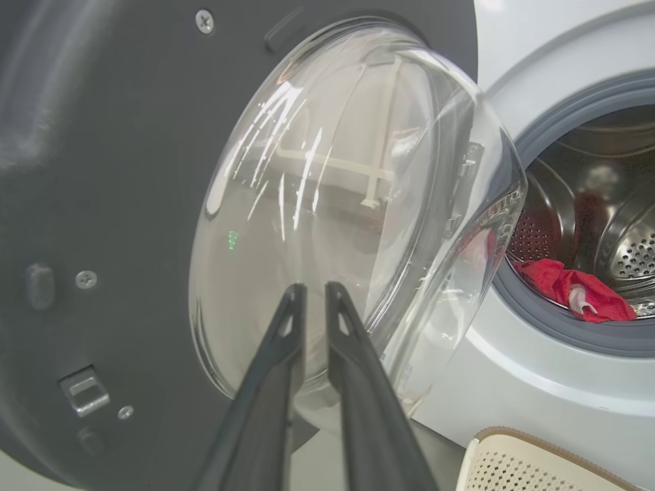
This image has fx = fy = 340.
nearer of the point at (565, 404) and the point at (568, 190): the point at (565, 404)
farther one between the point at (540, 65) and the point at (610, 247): the point at (610, 247)
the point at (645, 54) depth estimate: 33 cm
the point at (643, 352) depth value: 43 cm
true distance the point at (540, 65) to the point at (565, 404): 46 cm
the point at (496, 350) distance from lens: 53 cm
